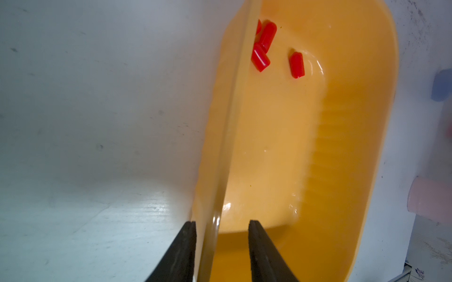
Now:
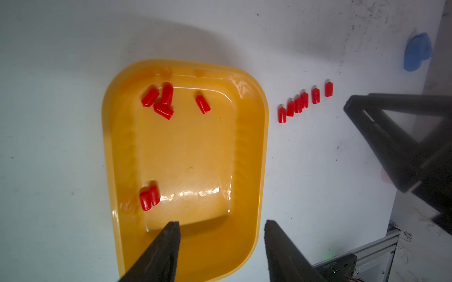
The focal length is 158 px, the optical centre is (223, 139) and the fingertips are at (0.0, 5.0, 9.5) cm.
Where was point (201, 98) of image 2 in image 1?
[299, 56]
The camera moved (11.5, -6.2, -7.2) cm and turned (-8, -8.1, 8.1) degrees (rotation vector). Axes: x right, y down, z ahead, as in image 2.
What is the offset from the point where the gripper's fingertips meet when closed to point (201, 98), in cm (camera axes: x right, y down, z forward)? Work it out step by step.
Same point in image 1: (299, 56)
Lens distortion: small
Without the rotation = (299, 56) rotated by (8, 8.1, -8.1) degrees = (321, 3)
Disparity in x = 321 - 201 = 120 px
Pixels from centre = 321 - 223 = 98 px
Depth = (focal length · move right - pixels from centre · move ahead) / disparity = (158 · 11.5 - 98 · (-7.2)) / 120 = (1817 - (-705.6)) / 120 = 2522.6 / 120 = 21.0 cm
Right of the camera ≈ -2.9 cm
Down from the camera ≈ -5.1 cm
Offset = (right, down, depth) - fingertips = (-2.9, -5.1, 21.0) - (0.0, 5.0, 9.5) = (-2.9, -10.1, 11.5) cm
If I closed now, would that point be between the fingertips? no
